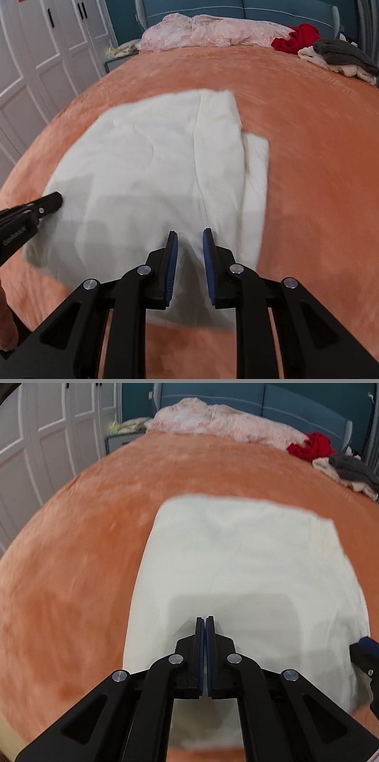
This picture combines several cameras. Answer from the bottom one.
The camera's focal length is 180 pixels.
- What depth would a depth sensor at the camera report for the cream quilted garment @ column 246, row 570?
- 18.8 centimetres
- I'd like to know which is nearer the camera: the spot at pixel column 194, row 454 or the bed @ column 68, row 570.
- The bed @ column 68, row 570
- distance from camera to the spot at pixel column 197, row 694?
- 6.2 centimetres
- How much extra depth does the spot at pixel column 144, row 492 have over the spot at pixel column 90, row 534?
- 9.5 centimetres
